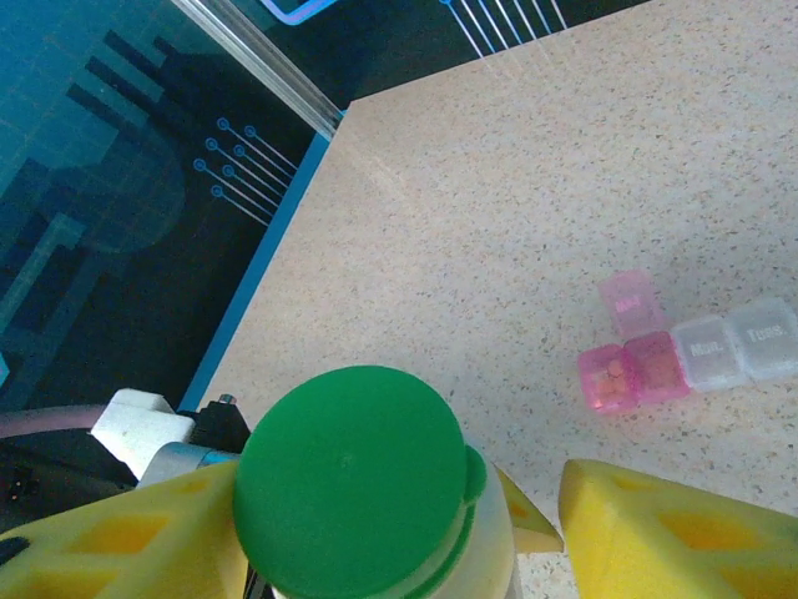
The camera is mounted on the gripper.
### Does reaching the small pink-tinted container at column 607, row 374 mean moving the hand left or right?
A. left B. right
B

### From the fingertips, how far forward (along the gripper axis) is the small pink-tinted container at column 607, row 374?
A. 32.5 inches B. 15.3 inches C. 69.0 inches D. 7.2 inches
D

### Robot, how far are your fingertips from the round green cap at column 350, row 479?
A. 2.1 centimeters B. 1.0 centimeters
A

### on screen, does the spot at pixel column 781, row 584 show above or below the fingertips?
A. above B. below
B

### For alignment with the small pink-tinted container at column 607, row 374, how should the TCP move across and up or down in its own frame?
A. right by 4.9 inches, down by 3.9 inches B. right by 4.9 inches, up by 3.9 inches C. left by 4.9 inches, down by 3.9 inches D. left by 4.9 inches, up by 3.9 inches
A

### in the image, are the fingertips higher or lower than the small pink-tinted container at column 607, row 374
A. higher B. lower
B

